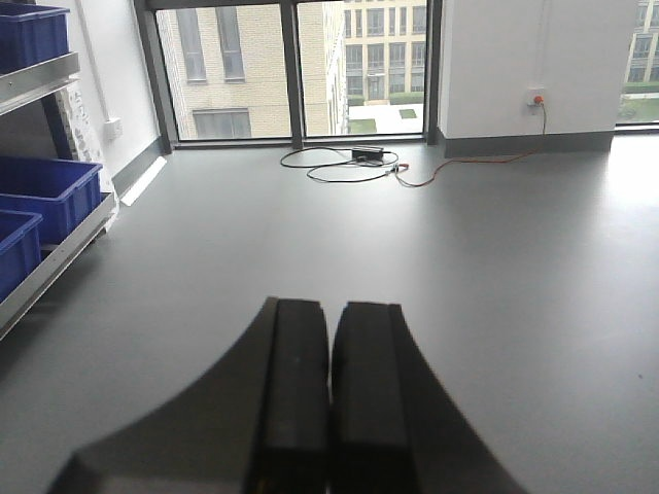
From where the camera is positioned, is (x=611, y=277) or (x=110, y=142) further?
(x=110, y=142)

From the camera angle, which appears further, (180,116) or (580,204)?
(180,116)

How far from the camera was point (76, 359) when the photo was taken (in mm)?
1555

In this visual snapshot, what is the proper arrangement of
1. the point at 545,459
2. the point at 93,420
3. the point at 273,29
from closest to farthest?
1. the point at 545,459
2. the point at 93,420
3. the point at 273,29

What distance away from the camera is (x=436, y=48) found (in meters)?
3.06

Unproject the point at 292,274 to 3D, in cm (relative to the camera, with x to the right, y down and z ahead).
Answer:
(-9.9, 18.3, 183.8)

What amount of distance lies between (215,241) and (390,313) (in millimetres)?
2120

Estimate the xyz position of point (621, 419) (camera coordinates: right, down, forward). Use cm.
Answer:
(71.7, 46.8, 122.4)

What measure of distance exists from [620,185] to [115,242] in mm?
2375

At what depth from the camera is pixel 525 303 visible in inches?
61.13

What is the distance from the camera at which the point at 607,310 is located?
59.98 inches

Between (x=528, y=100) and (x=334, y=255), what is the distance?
5.241 ft

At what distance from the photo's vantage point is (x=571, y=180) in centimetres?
255.3

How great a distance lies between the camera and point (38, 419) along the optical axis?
1.37 m

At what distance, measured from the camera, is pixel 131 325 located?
165.4cm

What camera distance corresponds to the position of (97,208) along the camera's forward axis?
2036 mm

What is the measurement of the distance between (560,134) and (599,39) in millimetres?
525

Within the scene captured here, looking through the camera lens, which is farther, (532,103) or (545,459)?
(532,103)

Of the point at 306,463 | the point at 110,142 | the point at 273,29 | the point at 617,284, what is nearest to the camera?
the point at 306,463

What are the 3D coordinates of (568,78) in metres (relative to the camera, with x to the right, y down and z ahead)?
(1.367, -0.800, 2.833)

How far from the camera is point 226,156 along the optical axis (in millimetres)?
3211

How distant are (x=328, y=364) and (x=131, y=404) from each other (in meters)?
1.49
